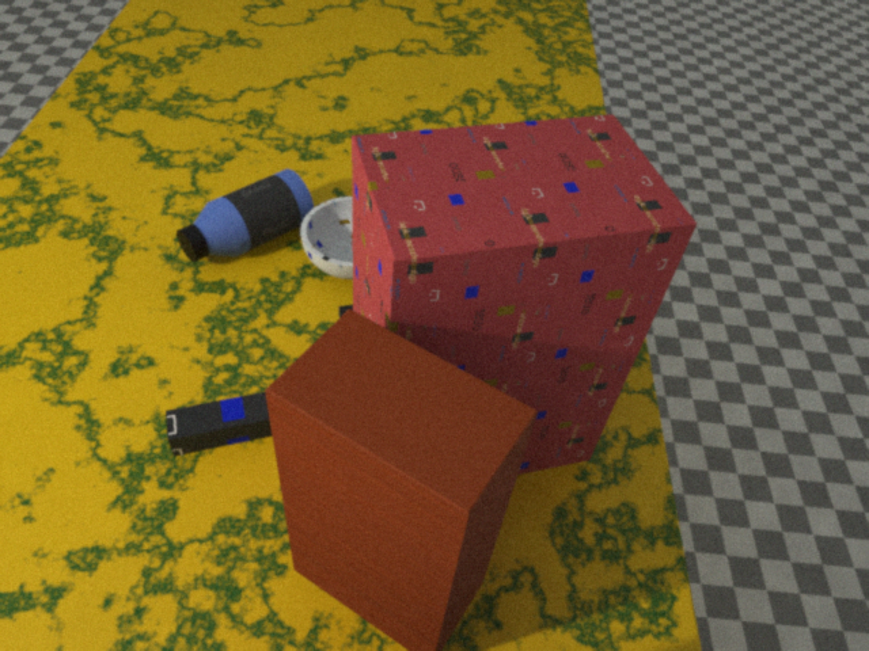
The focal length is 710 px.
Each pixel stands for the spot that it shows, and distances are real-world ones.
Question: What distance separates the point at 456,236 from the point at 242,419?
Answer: around 9.5 in

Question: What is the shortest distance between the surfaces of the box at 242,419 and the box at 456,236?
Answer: around 2.4 in

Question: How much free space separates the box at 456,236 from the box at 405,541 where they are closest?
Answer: around 0.3 in

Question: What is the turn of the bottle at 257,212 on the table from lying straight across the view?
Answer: around 43 degrees

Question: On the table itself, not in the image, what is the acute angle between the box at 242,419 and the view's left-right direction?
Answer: around 17 degrees

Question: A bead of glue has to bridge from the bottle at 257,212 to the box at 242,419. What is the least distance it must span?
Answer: around 5.9 in

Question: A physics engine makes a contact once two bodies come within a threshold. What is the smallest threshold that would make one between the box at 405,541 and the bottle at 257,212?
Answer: around 9.7 in

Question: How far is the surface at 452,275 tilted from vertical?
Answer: around 0 degrees

